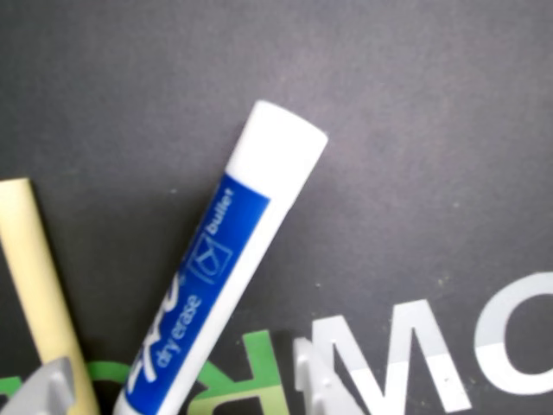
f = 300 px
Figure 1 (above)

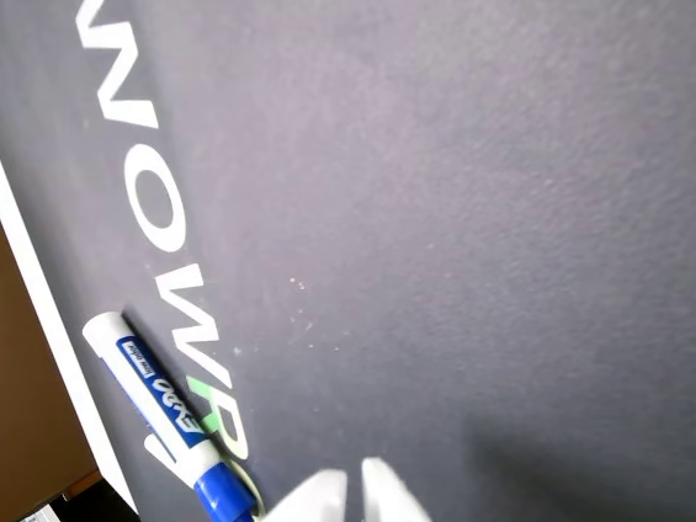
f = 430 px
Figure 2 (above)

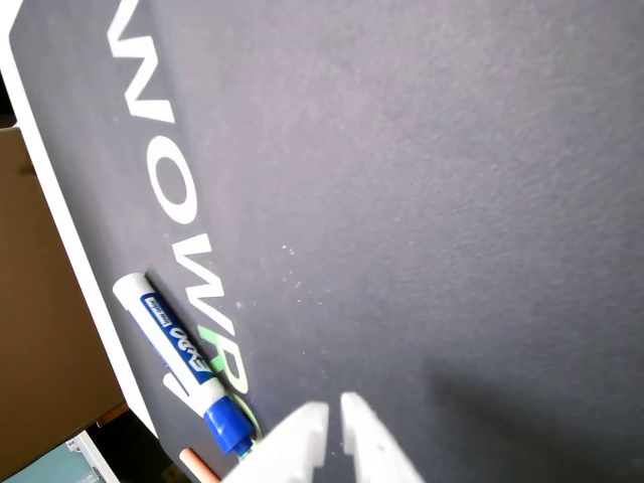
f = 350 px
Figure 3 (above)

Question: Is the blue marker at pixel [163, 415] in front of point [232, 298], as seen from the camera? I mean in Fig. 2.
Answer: no

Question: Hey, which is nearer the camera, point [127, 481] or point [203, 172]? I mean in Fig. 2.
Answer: point [203, 172]

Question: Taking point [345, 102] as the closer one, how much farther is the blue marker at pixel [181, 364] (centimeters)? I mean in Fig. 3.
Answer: roughly 10.8 centimetres

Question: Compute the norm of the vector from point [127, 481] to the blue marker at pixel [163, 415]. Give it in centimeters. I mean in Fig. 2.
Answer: roughly 20.4 centimetres

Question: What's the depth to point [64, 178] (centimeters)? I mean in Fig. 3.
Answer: roughly 26.5 centimetres

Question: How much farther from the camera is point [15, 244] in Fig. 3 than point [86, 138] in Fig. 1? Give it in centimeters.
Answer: 33.4 centimetres

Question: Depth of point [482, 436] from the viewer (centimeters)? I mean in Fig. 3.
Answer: roughly 8.9 centimetres

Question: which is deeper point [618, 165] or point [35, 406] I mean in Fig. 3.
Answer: point [35, 406]

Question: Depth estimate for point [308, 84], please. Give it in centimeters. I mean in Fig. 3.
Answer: roughly 8.8 centimetres

